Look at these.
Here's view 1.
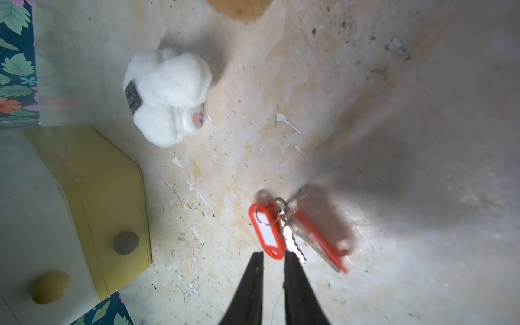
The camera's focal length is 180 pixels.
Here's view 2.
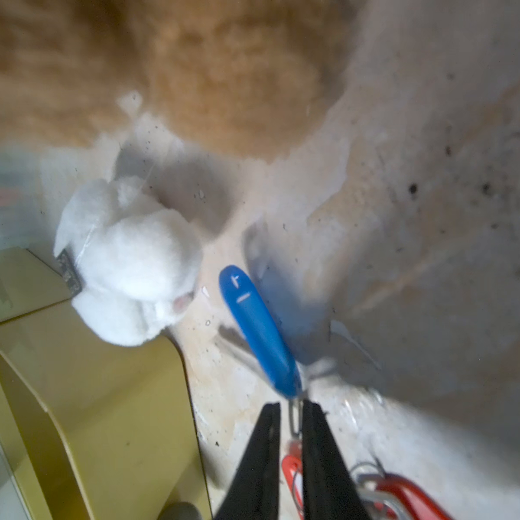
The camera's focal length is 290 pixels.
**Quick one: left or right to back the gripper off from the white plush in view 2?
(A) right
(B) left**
A

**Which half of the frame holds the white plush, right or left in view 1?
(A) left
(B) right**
A

